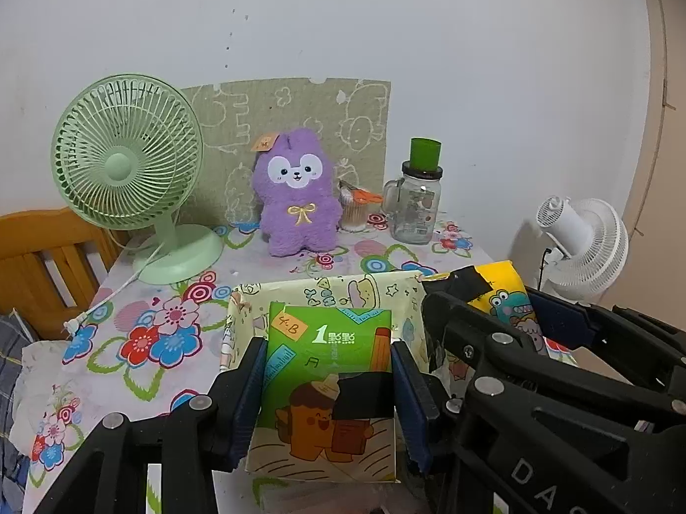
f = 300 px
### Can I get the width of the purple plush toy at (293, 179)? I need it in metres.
around 0.119 metres

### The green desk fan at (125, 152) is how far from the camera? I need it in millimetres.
around 281 millimetres

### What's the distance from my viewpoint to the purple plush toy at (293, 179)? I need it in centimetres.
around 47.5 centimetres

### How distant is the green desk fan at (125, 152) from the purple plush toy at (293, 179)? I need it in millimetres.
around 266 millimetres

